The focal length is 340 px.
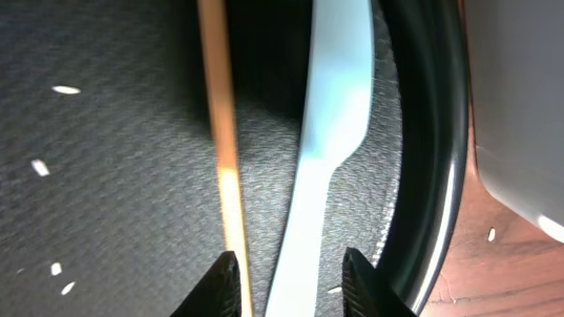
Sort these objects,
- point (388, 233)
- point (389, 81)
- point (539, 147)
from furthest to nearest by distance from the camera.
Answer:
1. point (388, 233)
2. point (389, 81)
3. point (539, 147)

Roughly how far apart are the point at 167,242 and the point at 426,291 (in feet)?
0.36

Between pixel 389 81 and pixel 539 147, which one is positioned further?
pixel 389 81

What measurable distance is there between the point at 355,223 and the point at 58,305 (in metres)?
0.14

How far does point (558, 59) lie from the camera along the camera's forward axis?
8.0 cm

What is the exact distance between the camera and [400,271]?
5.55 inches

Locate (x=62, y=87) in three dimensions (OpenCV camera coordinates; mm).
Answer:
(-78, -25, 123)

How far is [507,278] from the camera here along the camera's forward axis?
6.22 inches

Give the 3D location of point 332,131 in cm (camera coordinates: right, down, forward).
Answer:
(1.8, -1.0, 12.3)

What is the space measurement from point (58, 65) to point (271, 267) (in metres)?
0.11

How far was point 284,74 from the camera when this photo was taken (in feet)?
0.39

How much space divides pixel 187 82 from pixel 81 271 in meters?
0.10

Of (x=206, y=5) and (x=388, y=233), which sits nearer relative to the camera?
(x=206, y=5)

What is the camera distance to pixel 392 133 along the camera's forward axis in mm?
126

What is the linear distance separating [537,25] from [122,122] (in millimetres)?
133

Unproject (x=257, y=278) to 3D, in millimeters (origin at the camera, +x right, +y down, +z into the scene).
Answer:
(-10, 53, 151)

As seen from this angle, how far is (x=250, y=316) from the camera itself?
156 millimetres

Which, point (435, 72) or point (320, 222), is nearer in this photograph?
point (435, 72)

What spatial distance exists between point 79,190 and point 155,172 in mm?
32

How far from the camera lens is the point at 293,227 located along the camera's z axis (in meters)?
0.14

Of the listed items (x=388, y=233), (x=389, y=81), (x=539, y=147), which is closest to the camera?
(x=539, y=147)

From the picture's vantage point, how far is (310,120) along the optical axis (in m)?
0.12

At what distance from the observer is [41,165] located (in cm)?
13.4
